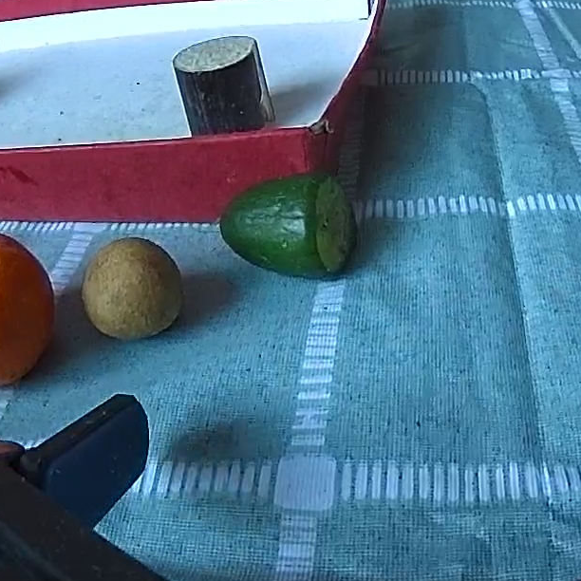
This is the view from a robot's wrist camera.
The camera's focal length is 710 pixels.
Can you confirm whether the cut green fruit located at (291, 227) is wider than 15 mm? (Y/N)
Y
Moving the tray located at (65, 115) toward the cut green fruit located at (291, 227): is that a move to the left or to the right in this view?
right
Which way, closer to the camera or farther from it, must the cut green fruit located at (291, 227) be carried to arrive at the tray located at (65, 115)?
farther
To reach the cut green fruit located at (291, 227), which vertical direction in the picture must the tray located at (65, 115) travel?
down
